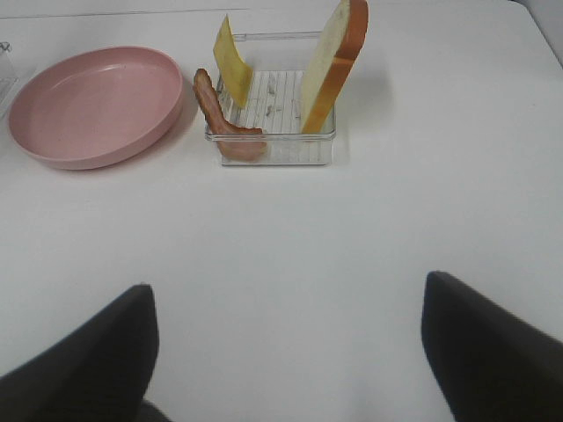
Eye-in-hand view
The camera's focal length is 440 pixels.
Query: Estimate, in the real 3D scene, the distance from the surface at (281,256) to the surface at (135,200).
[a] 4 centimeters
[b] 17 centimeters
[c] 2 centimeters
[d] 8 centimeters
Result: b
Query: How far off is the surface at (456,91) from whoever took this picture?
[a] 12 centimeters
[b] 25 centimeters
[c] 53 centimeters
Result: c
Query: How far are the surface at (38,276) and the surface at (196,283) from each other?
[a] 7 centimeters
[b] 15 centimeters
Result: b
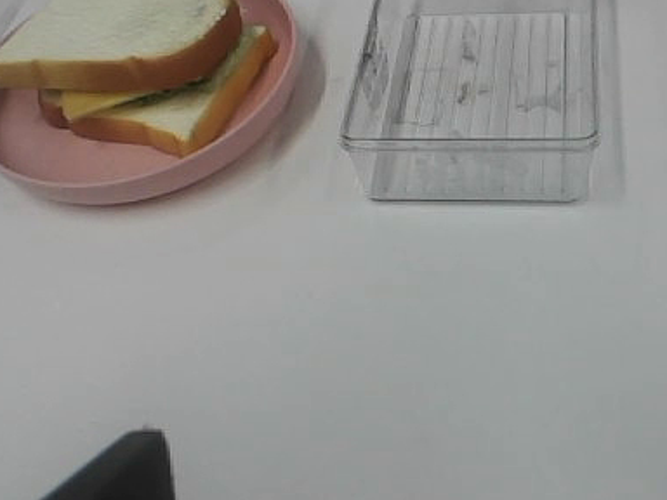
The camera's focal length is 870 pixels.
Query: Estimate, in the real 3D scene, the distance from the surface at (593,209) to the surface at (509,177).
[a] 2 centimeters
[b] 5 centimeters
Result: b
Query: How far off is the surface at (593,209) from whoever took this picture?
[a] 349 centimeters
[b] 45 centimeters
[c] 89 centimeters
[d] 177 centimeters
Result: b
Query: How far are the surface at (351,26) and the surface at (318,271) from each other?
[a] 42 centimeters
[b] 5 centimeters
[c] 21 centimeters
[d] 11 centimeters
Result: c
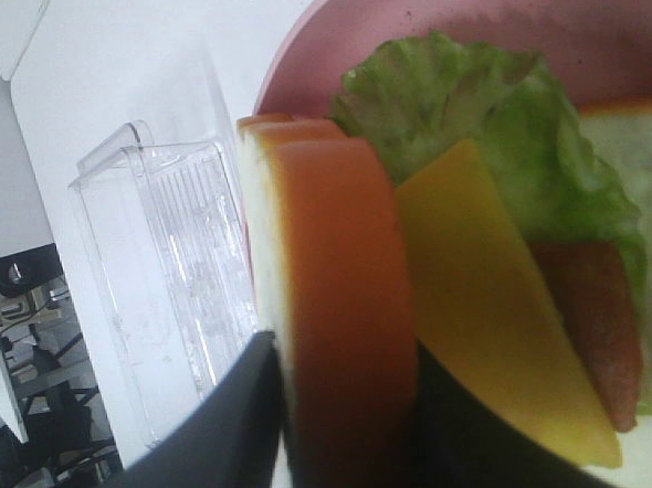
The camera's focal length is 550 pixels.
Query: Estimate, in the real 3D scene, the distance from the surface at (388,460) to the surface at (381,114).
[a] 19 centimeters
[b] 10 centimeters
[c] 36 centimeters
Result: b
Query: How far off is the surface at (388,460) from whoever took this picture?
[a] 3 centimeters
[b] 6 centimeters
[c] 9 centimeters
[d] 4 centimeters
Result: c
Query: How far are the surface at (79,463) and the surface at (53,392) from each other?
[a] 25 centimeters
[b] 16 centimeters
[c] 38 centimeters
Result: c
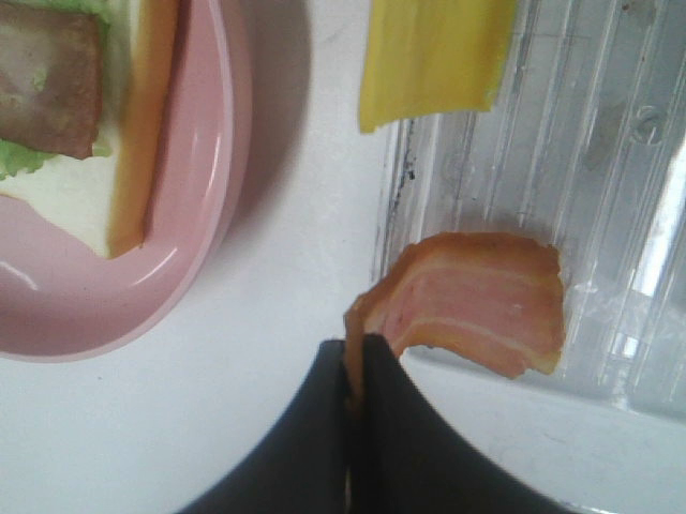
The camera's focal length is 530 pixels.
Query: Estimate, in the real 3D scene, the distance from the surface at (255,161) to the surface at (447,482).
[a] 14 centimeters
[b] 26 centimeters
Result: a
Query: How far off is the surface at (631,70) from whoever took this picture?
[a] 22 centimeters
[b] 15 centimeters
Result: b
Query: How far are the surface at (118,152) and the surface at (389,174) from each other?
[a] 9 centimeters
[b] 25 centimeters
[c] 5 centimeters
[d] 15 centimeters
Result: a
